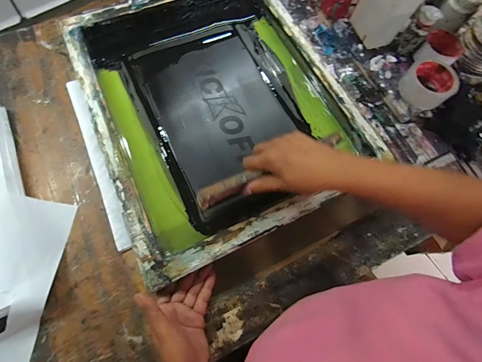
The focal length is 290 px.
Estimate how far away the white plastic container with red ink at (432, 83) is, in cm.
60.9
